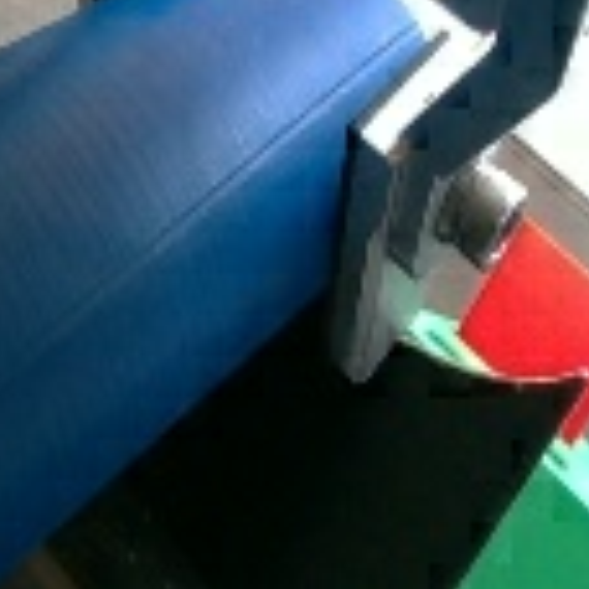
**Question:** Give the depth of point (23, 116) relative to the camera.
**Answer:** 4.0 in

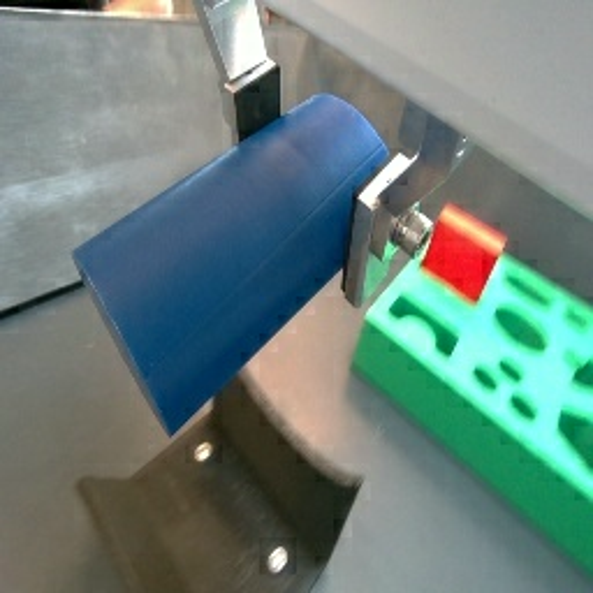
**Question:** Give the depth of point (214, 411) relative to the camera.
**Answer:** 11.1 in

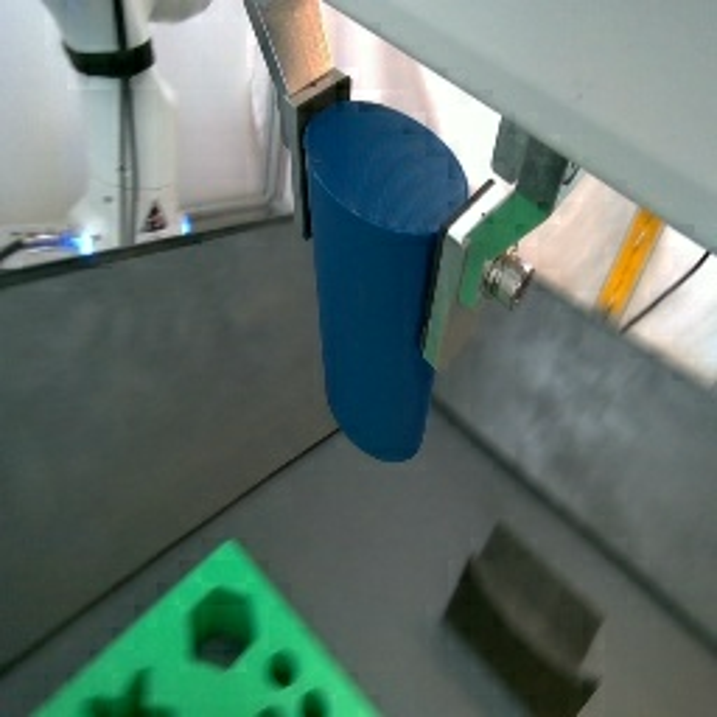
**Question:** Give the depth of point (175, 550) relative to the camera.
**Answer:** 16.3 in

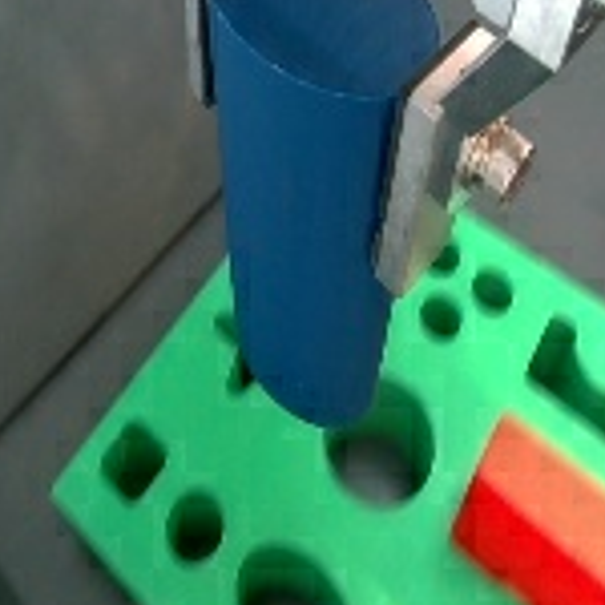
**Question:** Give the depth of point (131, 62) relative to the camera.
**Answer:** 15.4 in

